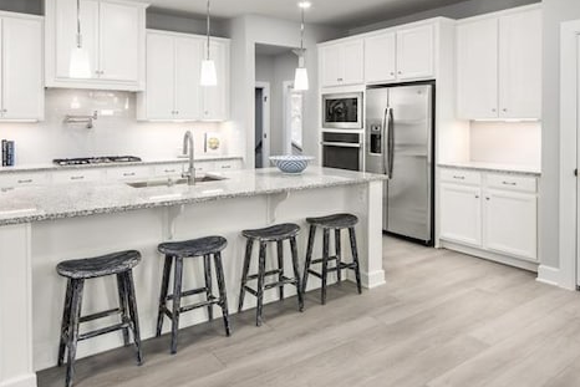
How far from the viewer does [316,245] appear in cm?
393

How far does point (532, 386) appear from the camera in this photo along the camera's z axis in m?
2.53

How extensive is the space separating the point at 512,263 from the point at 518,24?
224 cm

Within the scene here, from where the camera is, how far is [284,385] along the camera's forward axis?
2.47m

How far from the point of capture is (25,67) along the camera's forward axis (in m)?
4.49

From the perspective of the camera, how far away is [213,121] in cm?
613

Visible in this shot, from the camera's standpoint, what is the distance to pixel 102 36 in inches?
190

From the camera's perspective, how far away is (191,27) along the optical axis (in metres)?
5.98

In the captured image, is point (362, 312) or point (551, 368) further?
point (362, 312)

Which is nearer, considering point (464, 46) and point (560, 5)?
point (560, 5)

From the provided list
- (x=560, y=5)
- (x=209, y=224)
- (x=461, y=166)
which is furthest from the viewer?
(x=461, y=166)

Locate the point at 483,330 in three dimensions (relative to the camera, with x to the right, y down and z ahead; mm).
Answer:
(1241, 879, 3178)

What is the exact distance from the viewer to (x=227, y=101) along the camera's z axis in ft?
19.9

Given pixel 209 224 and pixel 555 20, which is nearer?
pixel 209 224

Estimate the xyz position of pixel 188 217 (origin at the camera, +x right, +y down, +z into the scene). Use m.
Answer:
(-0.67, 0.15, 3.07)

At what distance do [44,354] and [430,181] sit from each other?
3988mm

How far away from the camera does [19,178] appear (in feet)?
14.3

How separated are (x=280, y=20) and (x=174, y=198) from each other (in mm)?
4094

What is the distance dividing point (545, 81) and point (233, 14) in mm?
3524

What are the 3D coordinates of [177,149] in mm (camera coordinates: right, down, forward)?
(-1464, -566, 6013)

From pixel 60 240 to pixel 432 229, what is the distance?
386 cm

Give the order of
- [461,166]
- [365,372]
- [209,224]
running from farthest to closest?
1. [461,166]
2. [209,224]
3. [365,372]

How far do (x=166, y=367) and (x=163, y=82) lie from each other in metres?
3.77
